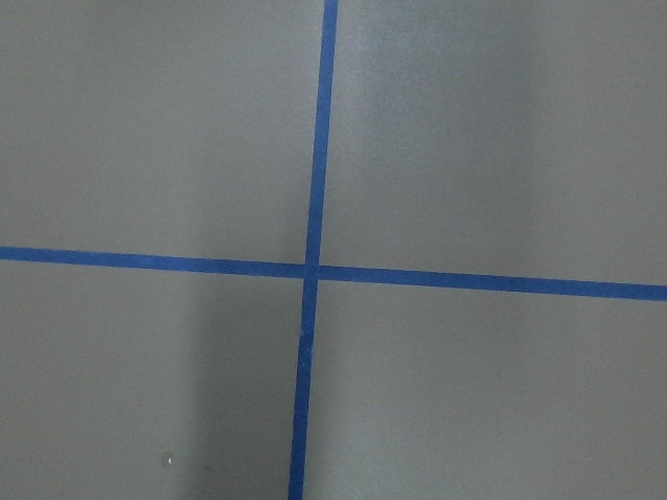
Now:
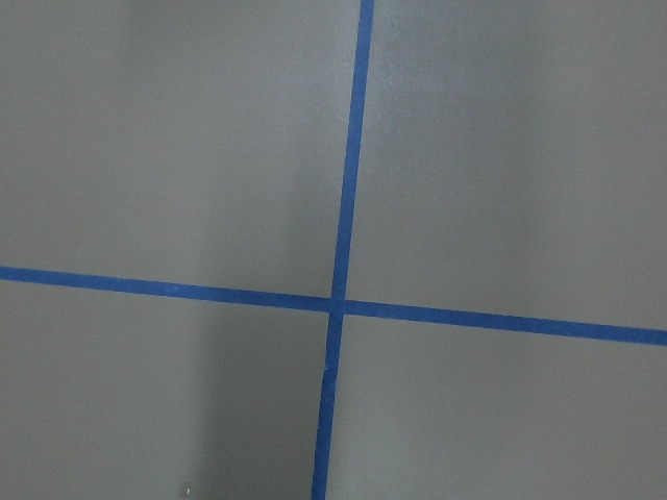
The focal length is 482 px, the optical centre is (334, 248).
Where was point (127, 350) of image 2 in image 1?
[104, 323]
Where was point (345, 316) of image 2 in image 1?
[320, 281]
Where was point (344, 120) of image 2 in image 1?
[313, 85]
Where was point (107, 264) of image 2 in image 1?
[81, 238]
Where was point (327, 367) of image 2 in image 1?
[303, 333]
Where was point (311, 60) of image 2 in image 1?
[278, 27]
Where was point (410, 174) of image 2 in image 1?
[381, 137]
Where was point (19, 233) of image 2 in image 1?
out of view
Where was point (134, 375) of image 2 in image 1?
[112, 348]
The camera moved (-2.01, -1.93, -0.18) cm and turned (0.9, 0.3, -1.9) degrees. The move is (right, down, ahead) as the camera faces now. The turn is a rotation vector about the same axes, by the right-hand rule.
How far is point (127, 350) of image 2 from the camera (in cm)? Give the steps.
Match in image 1: (104, 323)
Lens distortion: small
Without the rotation = (104, 323) rotated by (-0.9, -0.3, 1.9) degrees = (98, 323)
Disparity in x = 98 - 127 = -29 px
Pixels from centre = 98 - 334 = -236 px
Depth = (focal length * move right - pixels from centre * move ahead) / disparity = (482 * (-2.01) - (-236) * (-0.18)) / (-29) = (-968.82 - 42.48) / (-29) = -1011.3 / (-29) = 34.9 cm
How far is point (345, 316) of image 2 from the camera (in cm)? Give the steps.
Match in image 1: (320, 281)
Lens distortion: small
Without the rotation = (320, 281) rotated by (-0.9, -0.3, 1.9) degrees = (316, 288)
Disparity in x = 316 - 345 = -29 px
Pixels from centre = 316 - 334 = -18 px
Depth = (focal length * move right - pixels from centre * move ahead) / disparity = (482 * (-2.01) - (-18) * (-0.18)) / (-29) = (-968.82 - 3.24) / (-29) = -972.06 / (-29) = 33.5 cm
